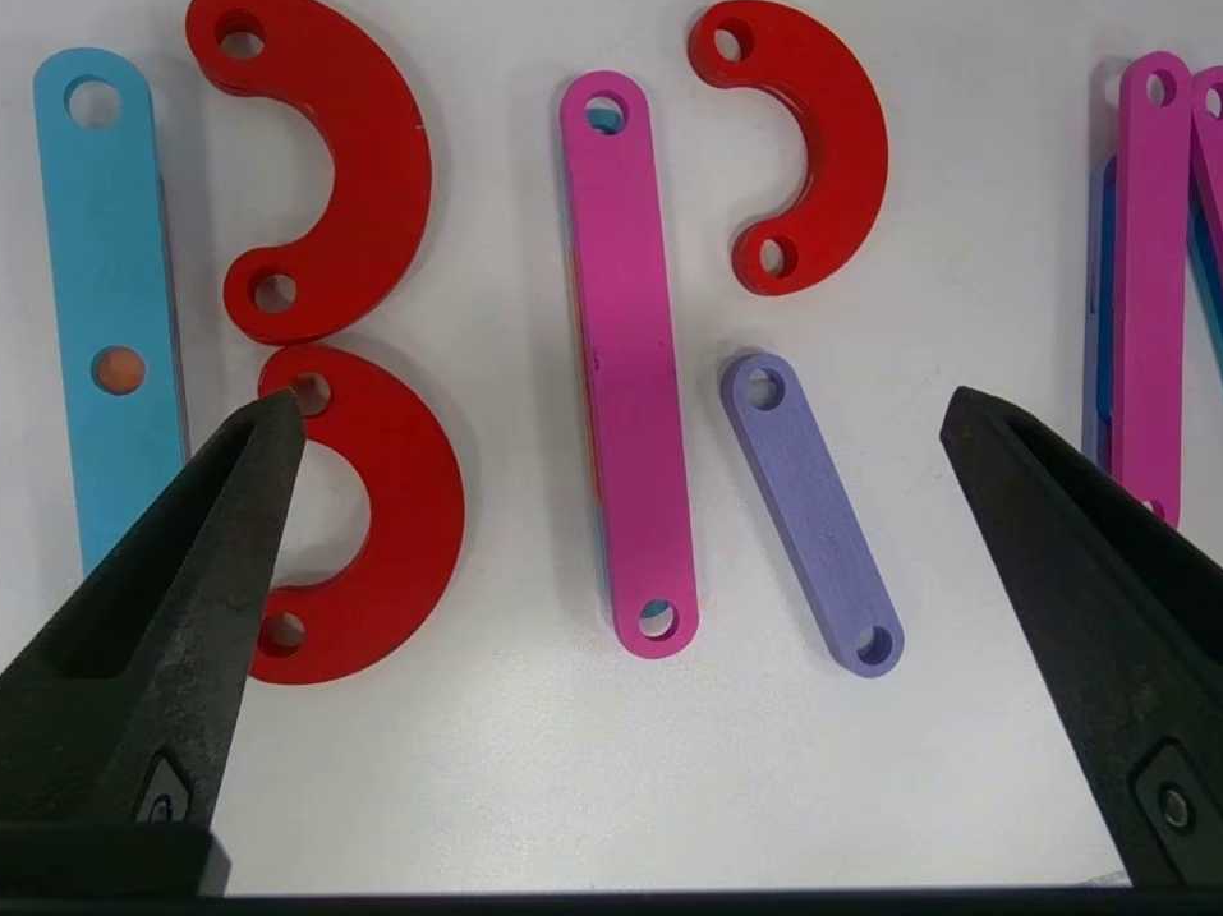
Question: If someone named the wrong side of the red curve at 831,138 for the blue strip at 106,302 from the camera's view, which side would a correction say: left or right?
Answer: left

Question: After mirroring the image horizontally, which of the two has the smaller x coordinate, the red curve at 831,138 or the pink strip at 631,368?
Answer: the red curve

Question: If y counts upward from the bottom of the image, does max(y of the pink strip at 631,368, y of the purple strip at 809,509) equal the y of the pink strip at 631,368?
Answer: yes

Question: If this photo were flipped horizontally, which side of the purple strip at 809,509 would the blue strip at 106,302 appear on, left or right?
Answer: right

